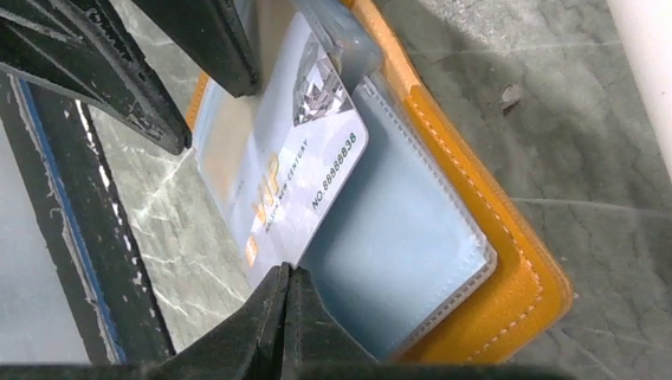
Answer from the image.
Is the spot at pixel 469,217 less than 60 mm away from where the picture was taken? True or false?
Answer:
false
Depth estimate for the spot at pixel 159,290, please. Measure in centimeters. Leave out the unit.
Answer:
28.2
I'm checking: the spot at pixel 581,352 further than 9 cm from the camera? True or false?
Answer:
true
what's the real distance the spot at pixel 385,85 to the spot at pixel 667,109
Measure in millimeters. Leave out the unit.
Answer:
61
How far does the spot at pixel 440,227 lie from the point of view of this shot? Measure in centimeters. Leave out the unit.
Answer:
10.2
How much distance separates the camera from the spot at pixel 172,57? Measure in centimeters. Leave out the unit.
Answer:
22.8
